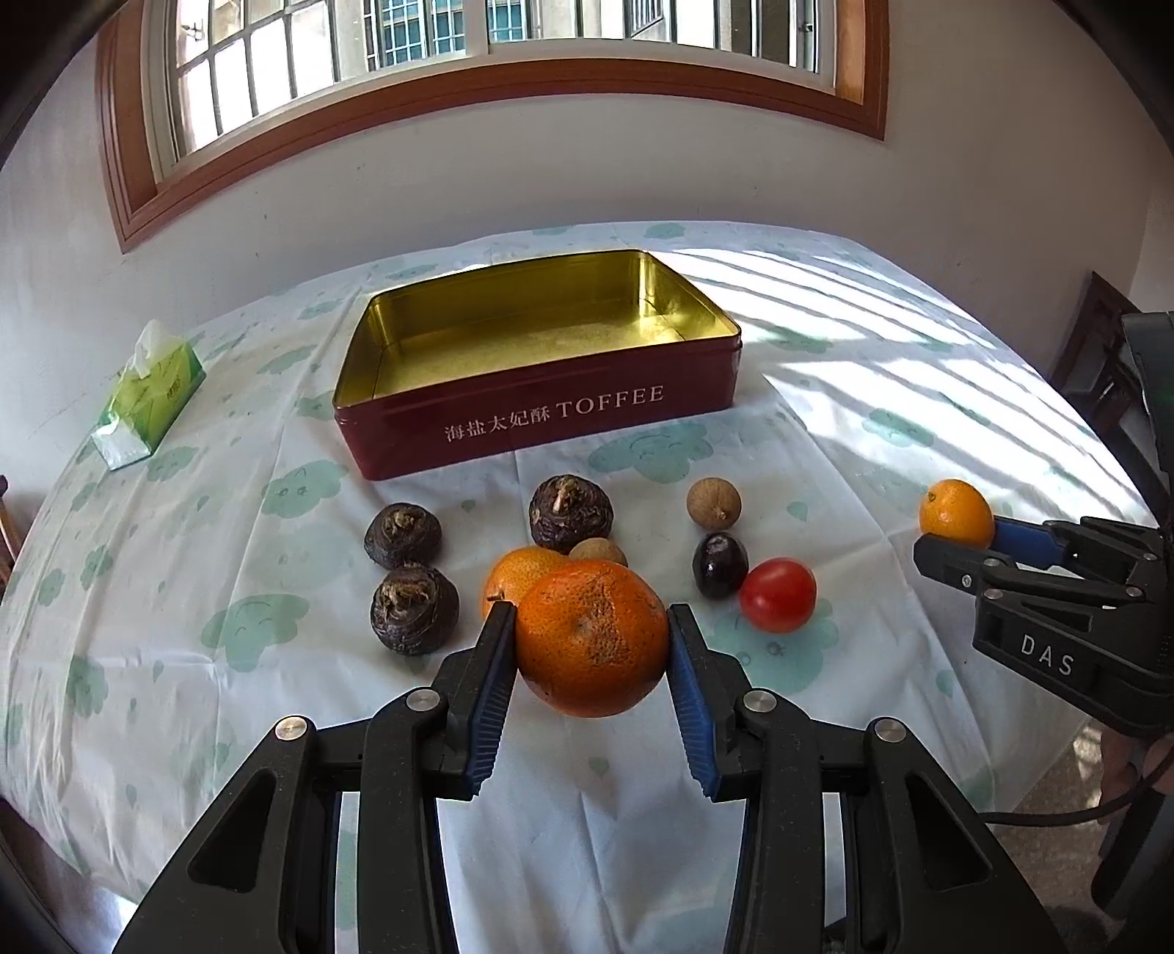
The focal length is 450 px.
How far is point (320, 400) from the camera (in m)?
0.301
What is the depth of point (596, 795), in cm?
12.7
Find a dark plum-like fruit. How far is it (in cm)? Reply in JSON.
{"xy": [720, 563], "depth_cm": 17.3}
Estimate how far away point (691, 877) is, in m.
0.107
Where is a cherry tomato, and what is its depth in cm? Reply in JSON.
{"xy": [778, 595], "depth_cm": 15.6}
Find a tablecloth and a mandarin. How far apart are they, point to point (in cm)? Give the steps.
Tablecloth: pixel (221, 558), depth ≈ 20.0 cm
Mandarin: pixel (591, 637), depth ≈ 10.0 cm
Gap across the image ≈ 21.8 cm
Depth gap = 20.0 − 10.0 = 10.0 cm
Distance = √(gap across the image² + depth gap²) = √(21.8² + 10.0²) = 24.0 cm
